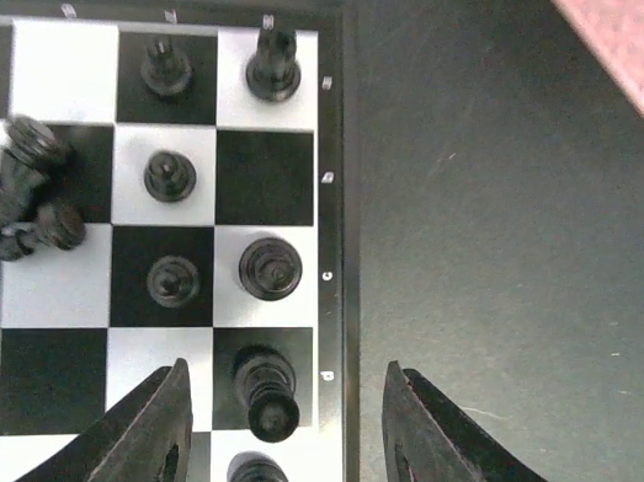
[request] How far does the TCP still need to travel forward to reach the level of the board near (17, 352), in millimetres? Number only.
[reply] 39
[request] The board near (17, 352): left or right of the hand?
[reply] left
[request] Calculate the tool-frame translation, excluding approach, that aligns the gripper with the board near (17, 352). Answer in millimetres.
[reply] left: 81; down: 24
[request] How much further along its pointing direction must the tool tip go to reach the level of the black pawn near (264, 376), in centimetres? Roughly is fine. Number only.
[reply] 4
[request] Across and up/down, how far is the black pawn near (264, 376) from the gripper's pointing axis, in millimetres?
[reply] left: 8; down: 29
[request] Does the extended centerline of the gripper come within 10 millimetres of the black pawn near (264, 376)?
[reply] No.
